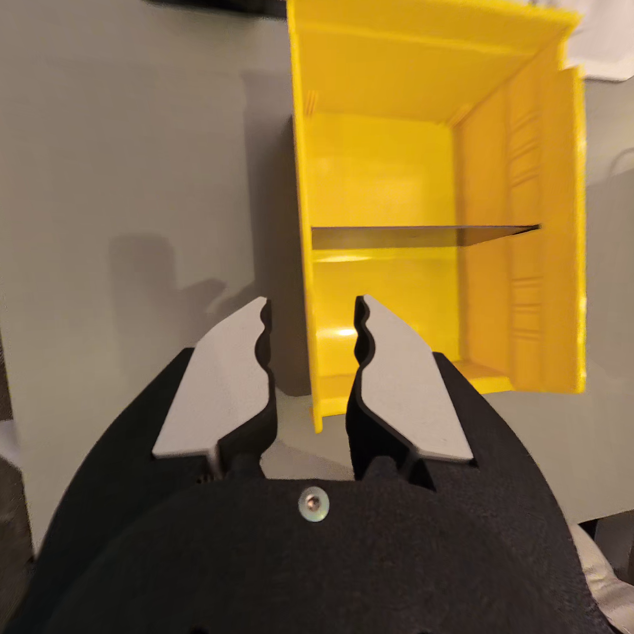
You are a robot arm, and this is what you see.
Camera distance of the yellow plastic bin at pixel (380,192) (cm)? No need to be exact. 27 centimeters
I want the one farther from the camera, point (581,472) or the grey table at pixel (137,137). Point (581,472)
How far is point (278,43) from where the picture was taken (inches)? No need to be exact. 10 inches
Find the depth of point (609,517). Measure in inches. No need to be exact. 20 inches
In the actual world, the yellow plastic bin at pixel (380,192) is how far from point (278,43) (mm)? 166 millimeters
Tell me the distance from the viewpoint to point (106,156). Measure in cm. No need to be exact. 23 centimeters
